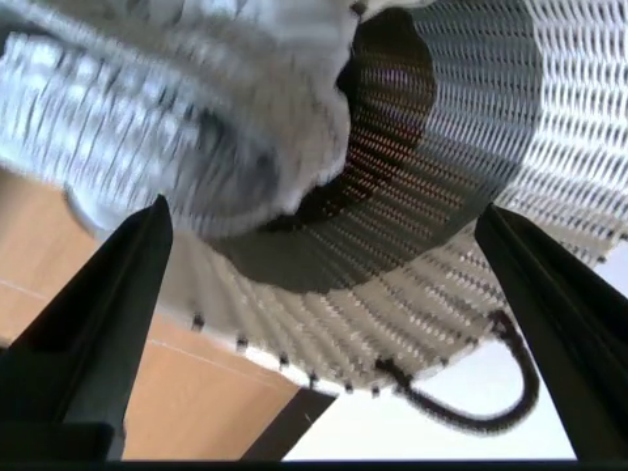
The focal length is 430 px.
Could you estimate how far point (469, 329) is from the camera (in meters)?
0.432

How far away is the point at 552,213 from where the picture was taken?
52.3cm

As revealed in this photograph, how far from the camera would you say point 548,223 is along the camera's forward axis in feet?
1.699

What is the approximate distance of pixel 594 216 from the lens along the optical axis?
50.1cm

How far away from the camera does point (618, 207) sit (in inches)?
19.32
